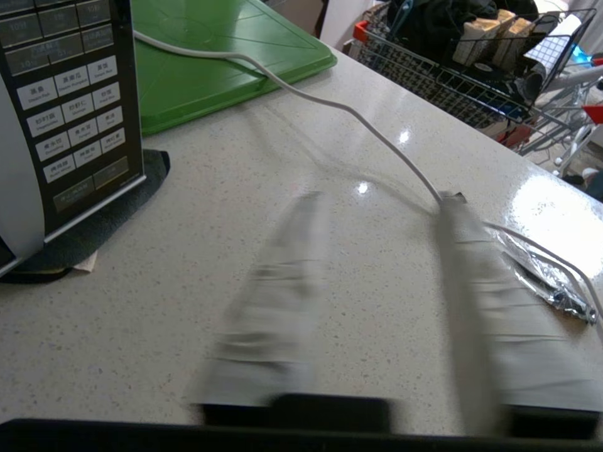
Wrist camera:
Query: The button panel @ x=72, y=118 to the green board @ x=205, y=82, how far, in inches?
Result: 11.5 inches
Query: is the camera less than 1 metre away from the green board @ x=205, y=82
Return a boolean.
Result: true
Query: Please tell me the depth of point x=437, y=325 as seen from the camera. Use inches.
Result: 15.7 inches
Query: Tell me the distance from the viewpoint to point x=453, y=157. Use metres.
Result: 0.621 metres
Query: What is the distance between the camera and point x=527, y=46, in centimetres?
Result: 108.6 centimetres
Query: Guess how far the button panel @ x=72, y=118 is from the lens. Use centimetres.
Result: 28.6 centimetres
